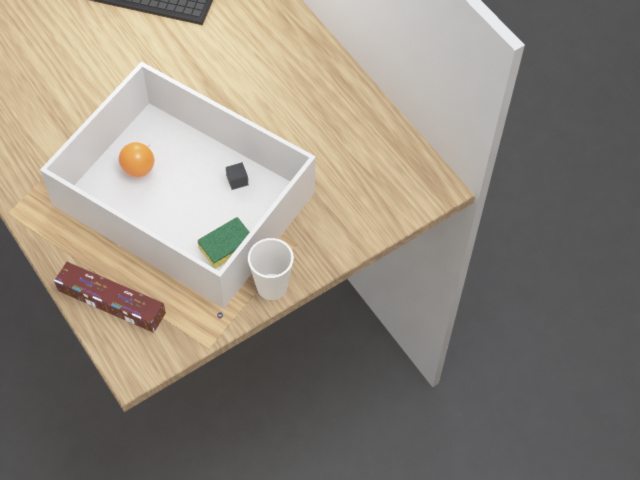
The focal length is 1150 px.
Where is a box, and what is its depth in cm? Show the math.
Position in the image: (110, 297)
Edge pixels: (58, 274), (161, 319)
Size in the image = √((161 − 58)² + (319 − 274)²) = 112 px
Physical size ≈ 20.6 cm
Distance from the camera = focal length × physical size / size in the image = 1150 × 20.6 / 112 = 211.5 cm
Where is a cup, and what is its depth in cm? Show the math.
Position in the image: (271, 263)
Edge pixels: (270, 238), (270, 299)
Size in the image = 299 − 238 = 61 px
Physical size ≈ 11.4 cm
Distance from the camera = focal length × physical size / size in the image = 1150 × 11.4 / 61 = 214.9 cm
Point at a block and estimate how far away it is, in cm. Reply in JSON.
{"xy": [237, 176], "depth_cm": 217.6}
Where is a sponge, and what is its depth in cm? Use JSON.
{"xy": [223, 242], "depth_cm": 211.1}
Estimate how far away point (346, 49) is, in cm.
238.5
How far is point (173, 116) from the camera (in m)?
2.29
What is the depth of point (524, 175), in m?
3.33
